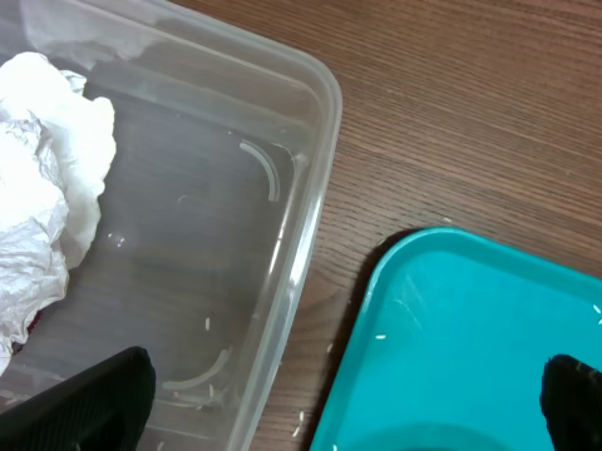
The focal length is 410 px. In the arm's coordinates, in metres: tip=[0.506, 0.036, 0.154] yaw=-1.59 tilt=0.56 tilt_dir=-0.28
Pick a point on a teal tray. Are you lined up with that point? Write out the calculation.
Teal tray: pixel (475, 308)
Spot straight below the gripper: (307, 303)
Error right in the image ~ 0.108 m
Error up in the image ~ -0.003 m
Image right, in the arm's axes = (cos(yaw), sin(yaw)) = (cos(-1.59), sin(-1.59)) = (-0.019, -1.000)
Image up, in the arm's axes = (-sin(yaw), cos(yaw)) = (1.000, -0.019)
Move = error right * image right + error up * image up = 0.108 * (-0.019, -1.000) + (-0.003) * (1.000, -0.019) = (-0.005, -0.108) m
Goal = tip + move = (0.506, 0.036) + (-0.005, -0.108) = (0.501, -0.072) m
Length of the move = sqrt((-0.005)**2 + (-0.108)**2) = 0.108 m
Lined up (within 0.02 m)? 0.108 >= 0.02, so no
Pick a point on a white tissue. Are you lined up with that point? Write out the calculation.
White tissue: pixel (29, 132)
Spot straight below the gripper: (307, 303)
Error right in the image ~ -0.132 m
Error up in the image ~ 0.082 m
Image right, in the arm's axes = (cos(yaw), sin(yaw)) = (cos(-1.59), sin(-1.59)) = (-0.019, -1.000)
Image up, in the arm's axes = (-sin(yaw), cos(yaw)) = (1.000, -0.019)
Move = error right * image right + error up * image up = -0.132 * (-0.019, -1.000) + 0.082 * (1.000, -0.019) = (0.085, 0.130) m
Goal = tip + move = (0.506, 0.036) + (0.085, 0.130) = (0.591, 0.166) m
Length of the move = sqrt(0.085**2 + 0.130**2) = 0.155 m
Lined up (within 0.02 m)? 0.155 >= 0.02, so no
